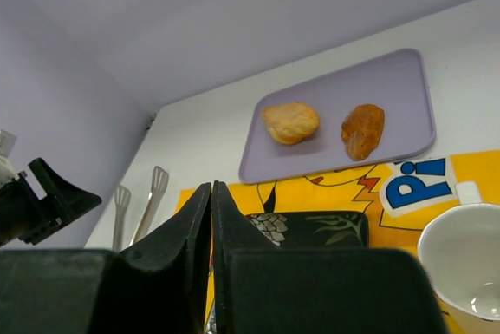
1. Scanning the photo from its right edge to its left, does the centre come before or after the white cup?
after
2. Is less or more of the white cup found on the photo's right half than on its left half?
more
